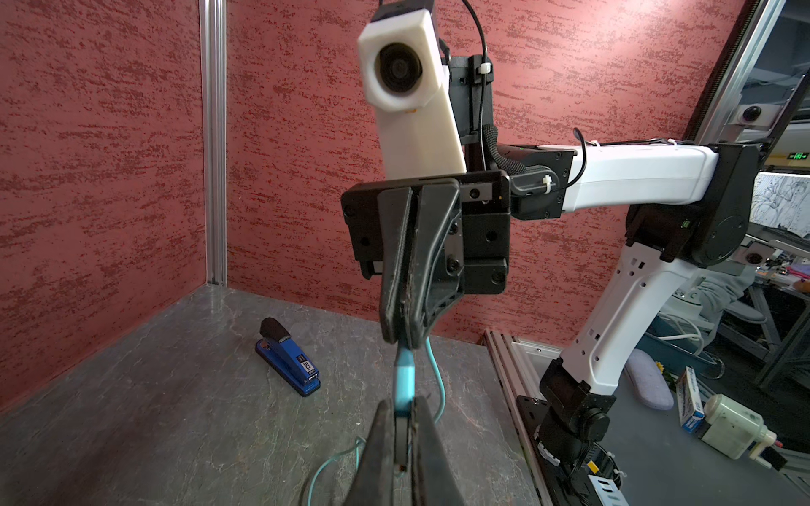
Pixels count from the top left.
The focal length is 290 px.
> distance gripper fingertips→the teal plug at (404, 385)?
0.8 centimeters
